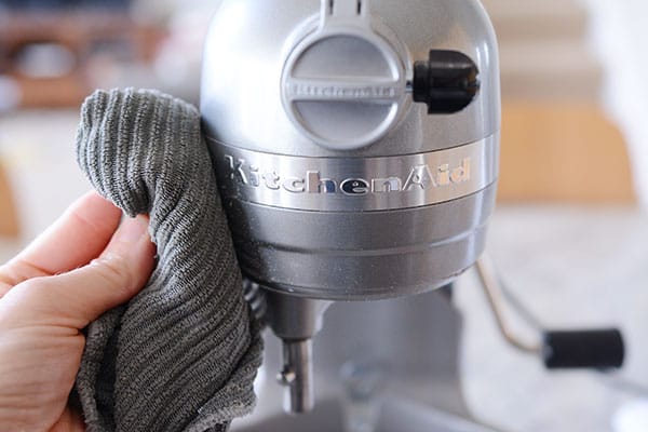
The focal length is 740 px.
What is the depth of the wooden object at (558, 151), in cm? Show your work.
Edges: (500, 151), (628, 151)
Actual span ≈ 19.3 cm
Span in the image = 628 - 500 = 128 px
Depth = focal length * actual span / span in the image = 740 * 19.3 / 128 = 111.6 cm
